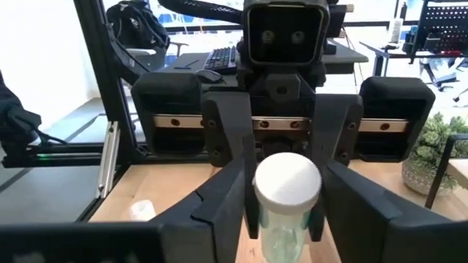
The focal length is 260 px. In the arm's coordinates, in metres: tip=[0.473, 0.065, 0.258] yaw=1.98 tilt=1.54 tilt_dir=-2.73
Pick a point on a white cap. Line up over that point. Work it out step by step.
White cap: at (286, 177)
Going straight down, the gripper lands at: (285, 166)
Offset right in the image ≈ 0.000 m
Offset up in the image ≈ -0.005 m
Image right, in the arm's axes = (cos(yaw), sin(yaw)) = (cos(1.98), sin(1.98)) = (-0.398, 0.917)
Image up, in the arm's axes = (-sin(yaw), cos(yaw)) = (-0.917, -0.398)
Move = offset right * image right + offset up * image up = 0.000 * (-0.398, 0.917) + (-0.005) * (-0.917, -0.398) = (0.005, 0.002) m
Goal = tip + move = (0.473, 0.065) + (0.005, 0.002) = (0.478, 0.067) m
Length of the move = sqrt(0.005^2 + 0.002^2) = 0.005 m
Lined up before the move (within 0.02 m)? 0.005 < 0.02, so yes
